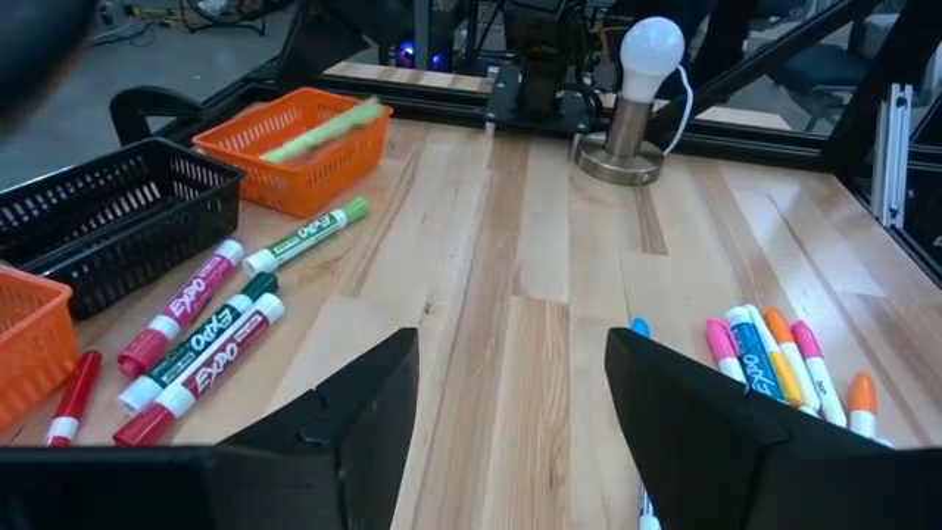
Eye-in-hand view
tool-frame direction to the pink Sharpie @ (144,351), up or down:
Down.
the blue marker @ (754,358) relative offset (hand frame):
Right 17.2 centimetres, down 10.5 centimetres and forward 17.4 centimetres.
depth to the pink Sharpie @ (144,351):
28.1 centimetres.
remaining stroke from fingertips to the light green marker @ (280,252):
24.5 centimetres.
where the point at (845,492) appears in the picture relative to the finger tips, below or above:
Below.
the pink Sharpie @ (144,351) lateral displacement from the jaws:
Left 20.7 centimetres.
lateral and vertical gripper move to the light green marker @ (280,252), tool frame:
Left 15.7 centimetres and down 5.5 centimetres.
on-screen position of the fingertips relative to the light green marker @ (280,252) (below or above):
Below.
